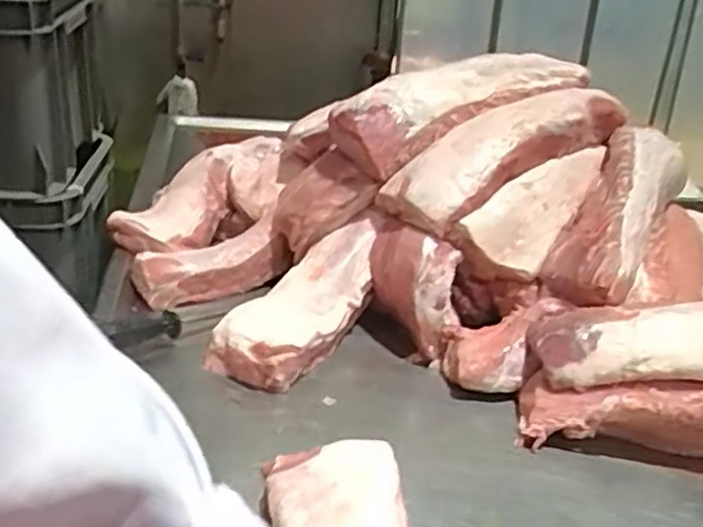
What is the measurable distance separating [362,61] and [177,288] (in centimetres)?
178.8

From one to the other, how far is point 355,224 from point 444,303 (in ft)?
0.656

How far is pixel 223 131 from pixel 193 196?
0.774 m

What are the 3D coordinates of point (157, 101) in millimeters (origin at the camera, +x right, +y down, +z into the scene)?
(-681, -568, 2607)

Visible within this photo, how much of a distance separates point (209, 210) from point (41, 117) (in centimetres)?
39.1

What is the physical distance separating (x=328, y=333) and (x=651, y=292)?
0.443 meters

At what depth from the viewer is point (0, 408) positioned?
276mm

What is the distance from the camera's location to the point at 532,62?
1255mm

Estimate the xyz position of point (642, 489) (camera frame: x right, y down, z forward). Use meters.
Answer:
(0.321, 0.250, 0.797)

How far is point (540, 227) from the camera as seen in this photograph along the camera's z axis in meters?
1.069

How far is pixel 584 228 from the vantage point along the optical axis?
1.033m

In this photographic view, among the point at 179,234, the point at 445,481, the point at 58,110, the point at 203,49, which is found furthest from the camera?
the point at 203,49

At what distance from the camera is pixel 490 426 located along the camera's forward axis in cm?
89.1

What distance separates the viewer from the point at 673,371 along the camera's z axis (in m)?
0.854

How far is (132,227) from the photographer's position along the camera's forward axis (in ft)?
3.926

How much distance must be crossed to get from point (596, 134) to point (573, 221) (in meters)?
0.196

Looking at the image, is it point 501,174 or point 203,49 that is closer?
point 501,174

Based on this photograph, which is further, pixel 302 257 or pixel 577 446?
pixel 302 257

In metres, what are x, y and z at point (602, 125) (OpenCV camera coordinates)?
(0.409, -0.224, 1.183)

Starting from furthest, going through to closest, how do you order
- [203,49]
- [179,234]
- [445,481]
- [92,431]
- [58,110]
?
[203,49]
[179,234]
[58,110]
[445,481]
[92,431]

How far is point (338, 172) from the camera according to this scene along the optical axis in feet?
3.707

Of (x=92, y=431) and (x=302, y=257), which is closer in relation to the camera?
(x=92, y=431)

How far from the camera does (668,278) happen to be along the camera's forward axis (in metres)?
1.038
